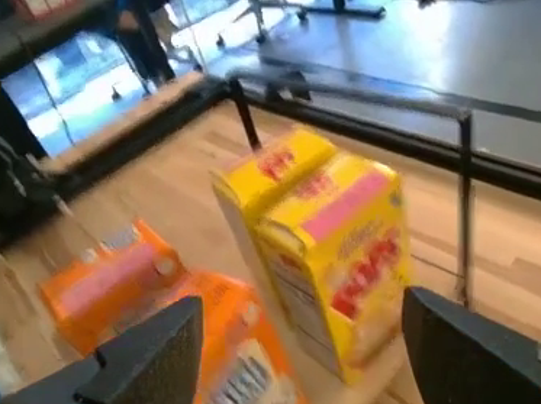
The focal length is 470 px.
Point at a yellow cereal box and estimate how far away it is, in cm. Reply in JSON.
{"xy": [332, 238], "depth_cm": 23.5}
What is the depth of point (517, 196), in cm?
44.1
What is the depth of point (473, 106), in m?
2.15
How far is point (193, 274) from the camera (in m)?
0.23
